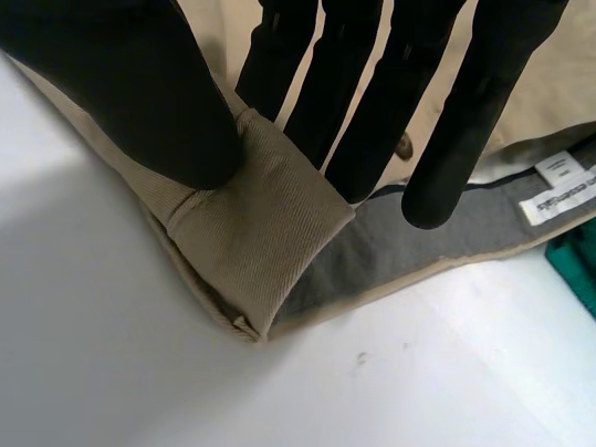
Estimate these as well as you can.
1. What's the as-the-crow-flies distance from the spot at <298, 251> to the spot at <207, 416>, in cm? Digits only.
4.7
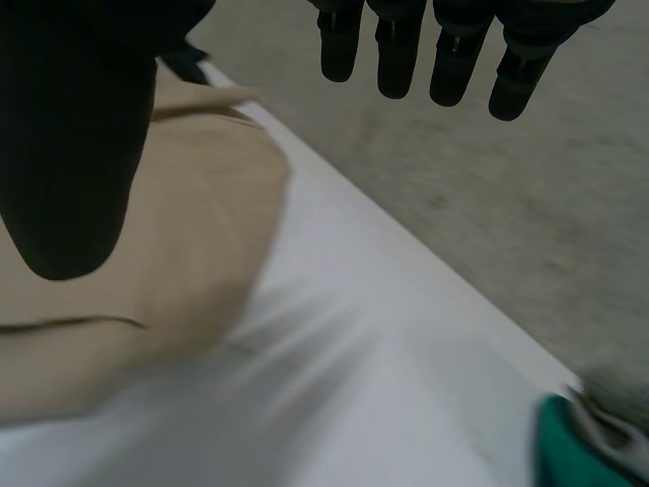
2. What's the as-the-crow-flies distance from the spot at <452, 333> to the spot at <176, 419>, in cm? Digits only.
34.9
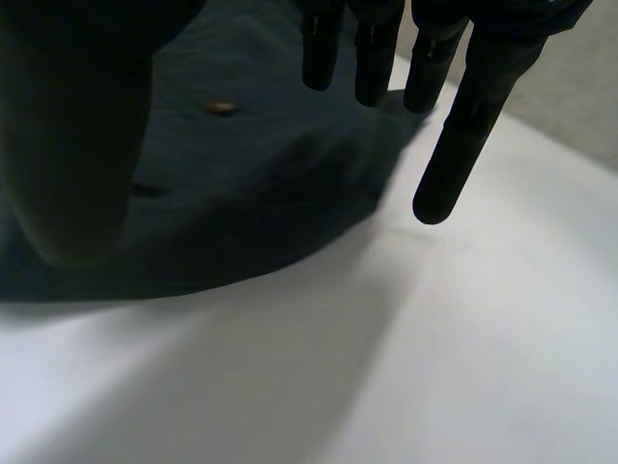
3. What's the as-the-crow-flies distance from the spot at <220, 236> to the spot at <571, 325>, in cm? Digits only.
21.5
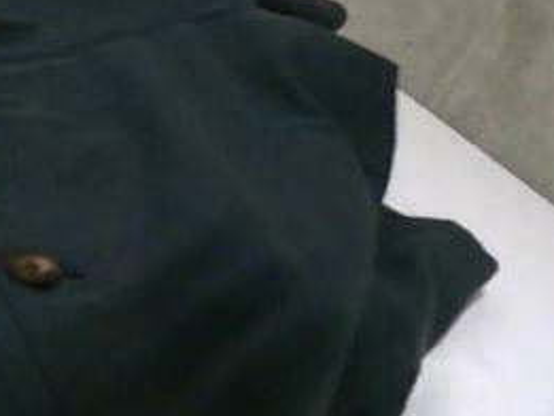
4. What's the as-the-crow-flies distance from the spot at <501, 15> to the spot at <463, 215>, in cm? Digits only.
24.4
